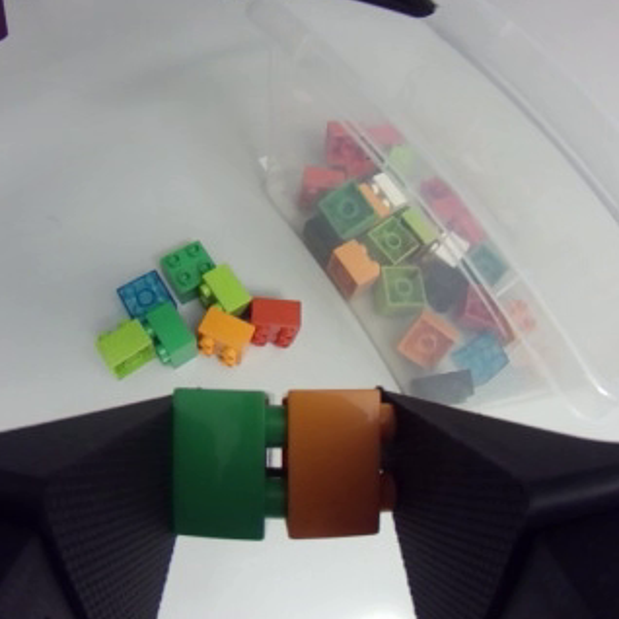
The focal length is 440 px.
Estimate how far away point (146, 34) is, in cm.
44.5
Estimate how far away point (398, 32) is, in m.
0.292
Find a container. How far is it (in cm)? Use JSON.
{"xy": [452, 197], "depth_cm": 15.7}
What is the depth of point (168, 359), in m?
0.267
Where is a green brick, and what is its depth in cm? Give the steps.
Pixel: (187, 261)
Edges: (169, 281), (211, 260)
Span in pixels = √((211 − 169)² + (281 − 260)²) = 47 px
Real span ≈ 3.2 cm
Distance = focal length × real span / span in pixels = 440 × 3.2 / 47 = 30.0 cm
